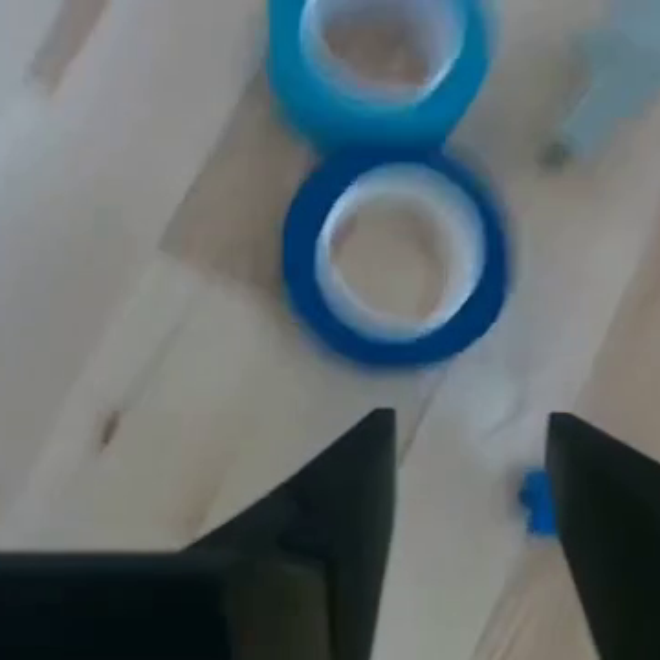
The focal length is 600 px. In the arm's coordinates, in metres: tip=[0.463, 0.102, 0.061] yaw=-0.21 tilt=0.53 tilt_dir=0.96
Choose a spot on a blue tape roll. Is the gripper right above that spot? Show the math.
Blue tape roll: pixel (362, 341)
Spot straight below the gripper: (398, 422)
Gap right in the image ≈ -0.015 m
Gap up in the image ≈ 0.021 m
Image right, in the arm's axes = (cos(yaw), sin(yaw)) = (cos(-0.21), sin(-0.21)) = (0.978, -0.208)
Image up, in the arm's axes = (-sin(yaw), cos(yaw)) = (0.208, 0.978)
Move = gap right * image right + gap up * image up = -0.015 * (0.978, -0.208) + 0.021 * (0.208, 0.978) = (-0.010, 0.024) m
New position = tip + move = (0.463, 0.102) + (-0.010, 0.024) = (0.453, 0.126) m
Distance to move = sqrt((-0.010)^2 + 0.024^2) = 0.026 m
Lined up (within 0.02 m)? 0.026 >= 0.02, so no
